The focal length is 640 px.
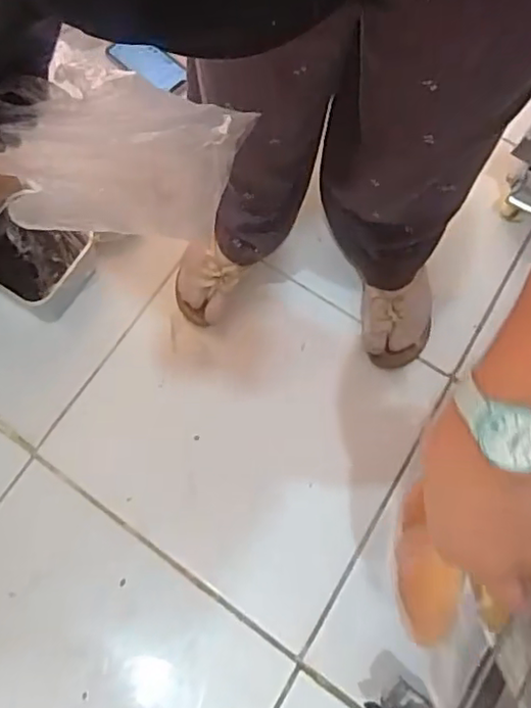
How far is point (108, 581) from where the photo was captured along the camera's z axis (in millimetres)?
809

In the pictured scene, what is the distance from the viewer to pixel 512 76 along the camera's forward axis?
52.2 centimetres

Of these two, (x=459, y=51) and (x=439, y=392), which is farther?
(x=439, y=392)

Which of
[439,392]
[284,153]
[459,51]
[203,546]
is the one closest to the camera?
[459,51]

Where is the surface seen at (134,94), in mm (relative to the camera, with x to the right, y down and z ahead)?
(-93, -184, 428)

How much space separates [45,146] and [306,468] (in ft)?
1.91

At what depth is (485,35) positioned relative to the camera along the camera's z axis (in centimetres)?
48.0

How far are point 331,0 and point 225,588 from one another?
70.4cm

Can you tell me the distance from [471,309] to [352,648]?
469mm

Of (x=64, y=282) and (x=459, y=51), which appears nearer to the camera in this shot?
(x=459, y=51)

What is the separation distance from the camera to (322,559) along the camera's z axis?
0.85 metres

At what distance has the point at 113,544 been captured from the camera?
82.5 centimetres

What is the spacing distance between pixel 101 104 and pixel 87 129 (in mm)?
20

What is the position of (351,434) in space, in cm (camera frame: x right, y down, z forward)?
(11.0, 10.2, 89.3)

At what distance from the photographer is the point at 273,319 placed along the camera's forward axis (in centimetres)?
91.8

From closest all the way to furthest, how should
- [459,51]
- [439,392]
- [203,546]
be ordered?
[459,51]
[203,546]
[439,392]

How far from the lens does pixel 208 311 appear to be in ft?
2.96

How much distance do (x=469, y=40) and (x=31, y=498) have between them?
0.72 meters

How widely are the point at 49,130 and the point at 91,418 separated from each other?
0.52 metres

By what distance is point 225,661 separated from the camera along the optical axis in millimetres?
803

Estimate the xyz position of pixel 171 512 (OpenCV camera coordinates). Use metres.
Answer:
(-0.122, 0.196, 0.834)

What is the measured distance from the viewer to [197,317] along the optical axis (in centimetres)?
91.0

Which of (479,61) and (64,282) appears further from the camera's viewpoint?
(64,282)
